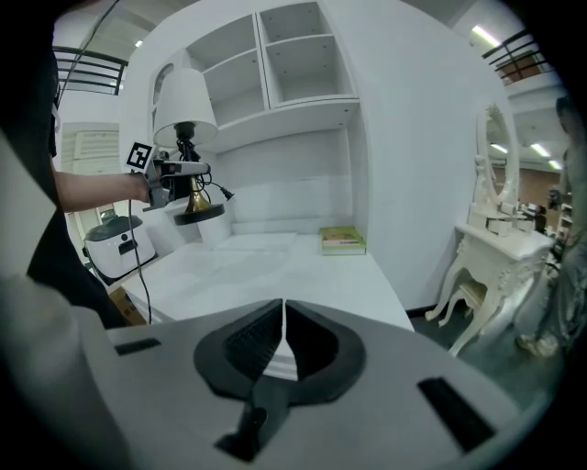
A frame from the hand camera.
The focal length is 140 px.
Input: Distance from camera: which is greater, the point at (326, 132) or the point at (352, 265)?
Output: point at (326, 132)
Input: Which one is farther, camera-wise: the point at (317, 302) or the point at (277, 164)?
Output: point at (277, 164)
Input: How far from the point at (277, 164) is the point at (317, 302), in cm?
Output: 63.0
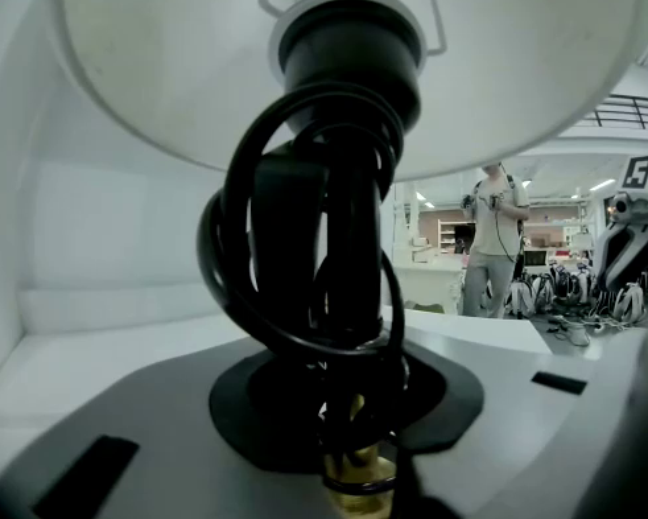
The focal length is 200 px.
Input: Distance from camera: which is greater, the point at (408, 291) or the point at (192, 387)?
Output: point at (408, 291)
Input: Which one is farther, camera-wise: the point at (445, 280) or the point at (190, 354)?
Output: point at (445, 280)
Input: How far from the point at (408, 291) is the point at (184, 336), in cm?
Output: 114.9
